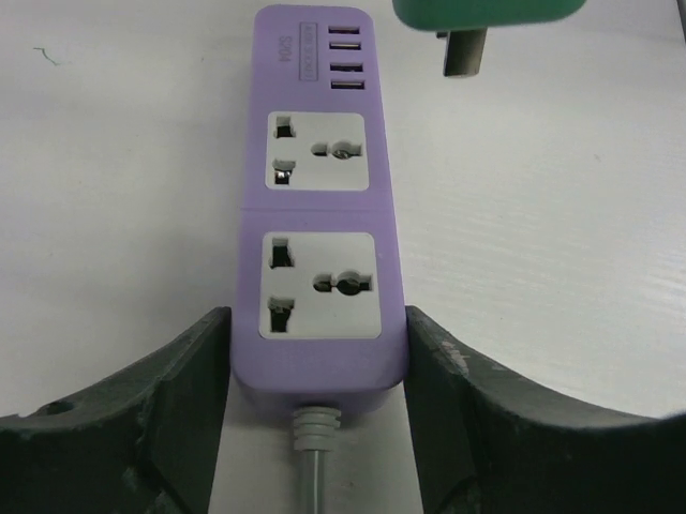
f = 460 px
Please compute the straight-line distance between the purple power strip @ <318, 214> and the spot at <540, 302>. A rough figure will do.
9 centimetres
Estimate, in the real 3D scene, the distance from the spot at <586, 216> to the sockets @ <318, 152>. A rough figure will do.
12 centimetres
Depth estimate for the purple power strip @ <318, 214>, please. A rough figure will do.
14 centimetres
For this photo, is the sockets @ <318, 152> or the spot at <441, 25> closer to the camera?
the spot at <441, 25>
Report the depth value at the spot at <586, 216>. A rough figure will do.
19 centimetres
Distance of the spot at <102, 361> from the lens? A rough figure will do.
15 centimetres
